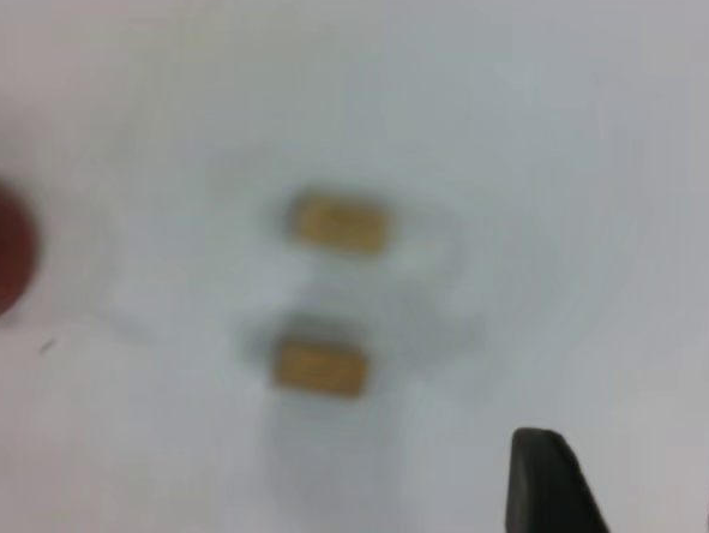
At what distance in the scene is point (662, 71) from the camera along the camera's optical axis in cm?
53.7

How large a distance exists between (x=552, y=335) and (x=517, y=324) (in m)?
0.03

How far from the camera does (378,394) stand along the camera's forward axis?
1.683ft

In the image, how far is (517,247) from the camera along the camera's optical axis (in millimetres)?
524

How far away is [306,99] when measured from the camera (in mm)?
501

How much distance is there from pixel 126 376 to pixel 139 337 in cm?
2.7

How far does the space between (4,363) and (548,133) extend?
15.82 inches

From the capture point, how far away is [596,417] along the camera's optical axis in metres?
0.54

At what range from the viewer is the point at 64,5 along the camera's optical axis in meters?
0.48

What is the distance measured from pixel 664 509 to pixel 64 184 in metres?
0.48

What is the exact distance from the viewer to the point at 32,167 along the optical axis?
0.48m

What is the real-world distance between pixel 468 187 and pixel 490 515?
0.774ft

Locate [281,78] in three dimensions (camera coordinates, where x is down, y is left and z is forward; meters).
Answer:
(-0.127, 0.050, 0.498)

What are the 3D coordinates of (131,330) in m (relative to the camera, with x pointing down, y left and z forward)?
(0.043, 0.149, 0.489)

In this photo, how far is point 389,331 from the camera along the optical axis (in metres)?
0.51

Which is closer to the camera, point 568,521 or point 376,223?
point 568,521

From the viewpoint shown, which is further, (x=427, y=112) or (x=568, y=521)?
(x=427, y=112)

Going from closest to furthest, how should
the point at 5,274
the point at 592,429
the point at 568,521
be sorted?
the point at 568,521 < the point at 5,274 < the point at 592,429

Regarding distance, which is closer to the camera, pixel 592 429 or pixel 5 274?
pixel 5 274

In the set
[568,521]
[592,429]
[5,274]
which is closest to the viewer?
[568,521]

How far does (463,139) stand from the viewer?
1.695 ft

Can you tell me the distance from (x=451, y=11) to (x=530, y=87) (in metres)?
0.08

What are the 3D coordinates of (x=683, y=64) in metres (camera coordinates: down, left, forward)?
(-0.147, -0.239, 0.539)
